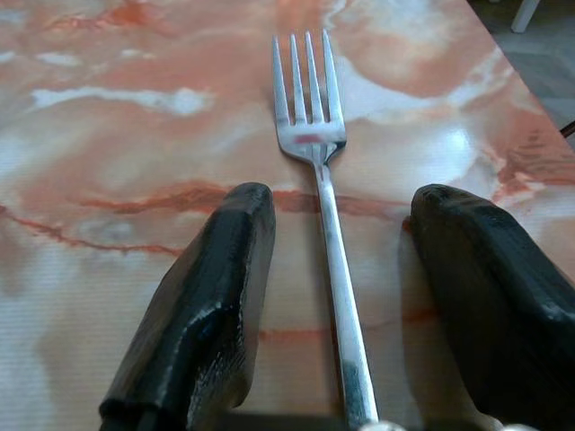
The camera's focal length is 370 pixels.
[request] Which of the spot at (7, 281) and the spot at (100, 37) is at the front, depth-wise?
a. the spot at (7, 281) b. the spot at (100, 37)
[reply] a. the spot at (7, 281)
[request] Calculate the distance from the spot at (289, 347) to the spot at (100, 37).
a. 168 mm b. 588 mm c. 314 mm
[reply] a. 168 mm
[request] What's the 3D distance the spot at (72, 305) to the spot at (527, 239)?
a. 103 mm b. 170 mm c. 281 mm d. 463 mm
[reply] a. 103 mm
[request] Looking at this photo, would you say the spot at (72, 305) is nearer to the camera than the spot at (56, 125)?
a. No b. Yes
[reply] b. Yes
[request] Are the camera and the spot at (289, 347) separated by more than 50 mm?
a. Yes b. No
[reply] a. Yes
